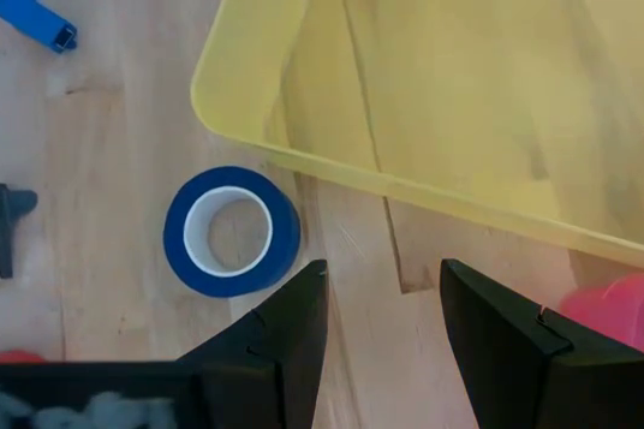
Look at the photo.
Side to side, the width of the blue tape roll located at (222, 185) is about 6.3 centimetres.
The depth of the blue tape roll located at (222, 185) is 18.4 centimetres.
